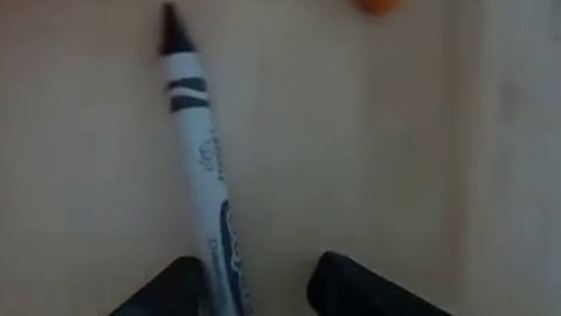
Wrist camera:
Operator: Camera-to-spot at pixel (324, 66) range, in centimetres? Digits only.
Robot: 10
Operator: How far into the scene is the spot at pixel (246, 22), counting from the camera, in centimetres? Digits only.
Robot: 10
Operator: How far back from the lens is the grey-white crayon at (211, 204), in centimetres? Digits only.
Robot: 10
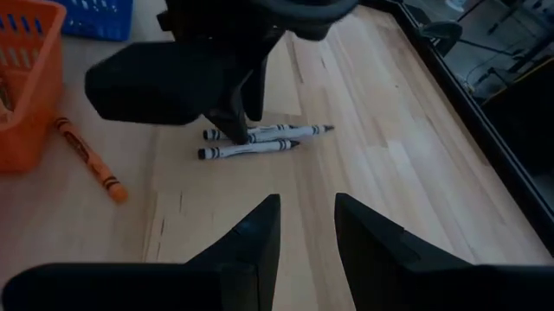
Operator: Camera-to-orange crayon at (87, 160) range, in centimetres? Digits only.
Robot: 19
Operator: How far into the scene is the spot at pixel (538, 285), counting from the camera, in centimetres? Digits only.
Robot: 4
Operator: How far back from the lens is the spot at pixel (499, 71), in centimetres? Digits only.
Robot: 253
